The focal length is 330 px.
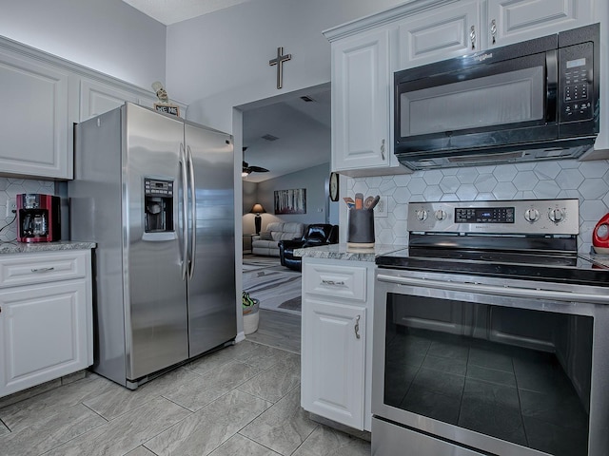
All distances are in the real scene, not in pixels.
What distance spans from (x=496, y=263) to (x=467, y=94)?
0.85 meters

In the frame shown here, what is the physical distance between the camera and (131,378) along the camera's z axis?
6.73 ft

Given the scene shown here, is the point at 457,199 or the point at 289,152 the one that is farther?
the point at 289,152

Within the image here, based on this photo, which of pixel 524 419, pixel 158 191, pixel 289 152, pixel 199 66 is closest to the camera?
pixel 524 419

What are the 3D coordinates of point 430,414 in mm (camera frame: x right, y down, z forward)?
(523, 776, 1350)

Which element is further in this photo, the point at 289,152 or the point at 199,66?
the point at 289,152

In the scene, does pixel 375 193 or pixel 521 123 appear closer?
pixel 521 123

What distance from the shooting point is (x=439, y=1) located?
5.33 feet

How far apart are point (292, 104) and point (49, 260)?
4181 mm

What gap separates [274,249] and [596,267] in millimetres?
8348

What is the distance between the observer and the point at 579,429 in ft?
3.62

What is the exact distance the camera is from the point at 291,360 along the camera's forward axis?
2.52 meters

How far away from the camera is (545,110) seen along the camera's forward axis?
1386 mm

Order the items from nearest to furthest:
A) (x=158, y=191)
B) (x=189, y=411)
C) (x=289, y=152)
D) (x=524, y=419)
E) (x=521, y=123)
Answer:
(x=524, y=419) → (x=521, y=123) → (x=189, y=411) → (x=158, y=191) → (x=289, y=152)

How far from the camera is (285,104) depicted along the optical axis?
5.27 m

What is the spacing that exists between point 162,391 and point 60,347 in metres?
0.71

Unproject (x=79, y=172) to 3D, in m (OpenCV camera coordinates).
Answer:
(-1.62, -0.40, 2.35)

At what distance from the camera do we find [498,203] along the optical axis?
1.71 metres

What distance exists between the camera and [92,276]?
2277 millimetres

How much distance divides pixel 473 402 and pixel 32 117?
116 inches

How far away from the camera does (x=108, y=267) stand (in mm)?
2156

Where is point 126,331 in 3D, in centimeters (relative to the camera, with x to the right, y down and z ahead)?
(-113, 65, 206)

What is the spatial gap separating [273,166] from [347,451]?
8348 millimetres
